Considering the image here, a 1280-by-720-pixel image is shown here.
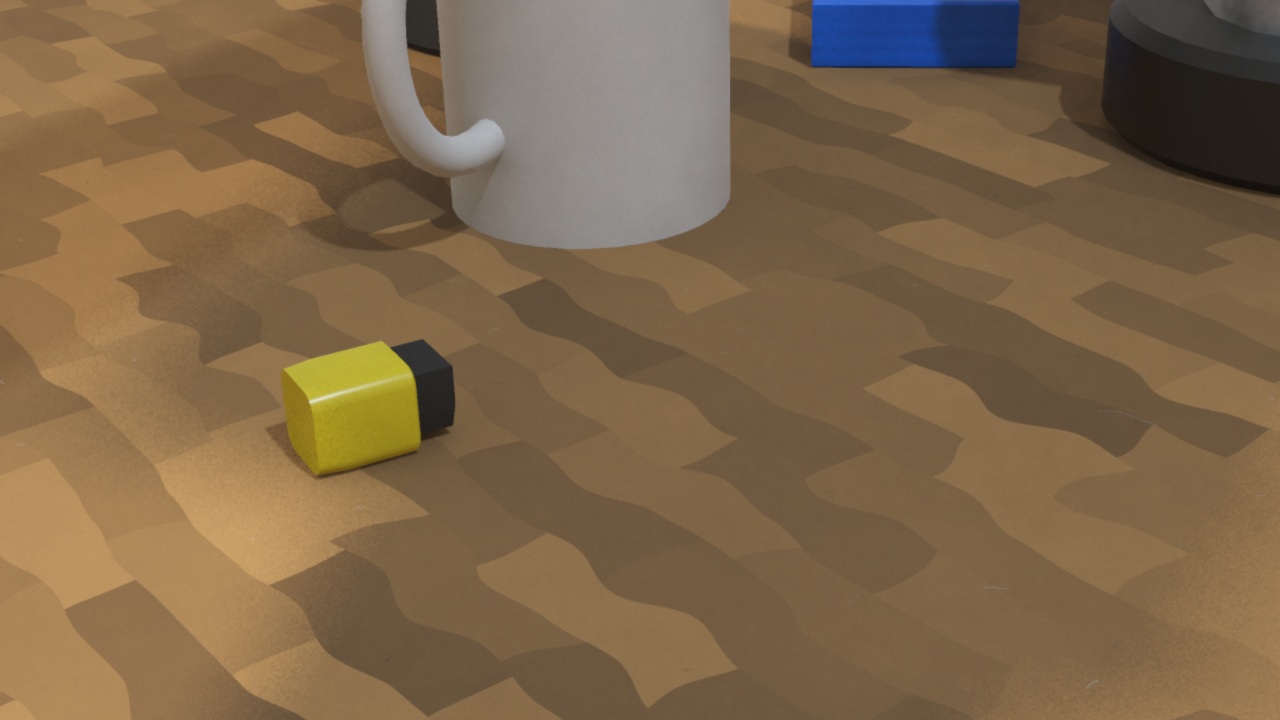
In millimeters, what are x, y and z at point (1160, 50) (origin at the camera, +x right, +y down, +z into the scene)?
(138, -82, 492)

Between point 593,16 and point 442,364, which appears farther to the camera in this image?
point 593,16

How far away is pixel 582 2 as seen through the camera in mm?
435

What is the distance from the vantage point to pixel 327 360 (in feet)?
1.21

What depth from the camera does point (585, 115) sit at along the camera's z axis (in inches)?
17.63

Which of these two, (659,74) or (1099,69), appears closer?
(659,74)

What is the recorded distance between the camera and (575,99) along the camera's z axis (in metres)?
0.45

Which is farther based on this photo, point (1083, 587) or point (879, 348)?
point (879, 348)

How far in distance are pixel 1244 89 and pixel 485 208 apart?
196 millimetres

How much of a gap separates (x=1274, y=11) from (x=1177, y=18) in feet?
0.09

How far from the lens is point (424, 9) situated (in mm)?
600

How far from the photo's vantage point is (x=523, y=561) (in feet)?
1.10

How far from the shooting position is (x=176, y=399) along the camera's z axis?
0.40 meters

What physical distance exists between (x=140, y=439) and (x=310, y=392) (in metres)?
0.05

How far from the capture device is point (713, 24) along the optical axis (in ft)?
1.50

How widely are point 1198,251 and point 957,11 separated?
153 mm

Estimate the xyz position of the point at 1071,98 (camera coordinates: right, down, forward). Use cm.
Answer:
(13.0, -7.9, 55.6)
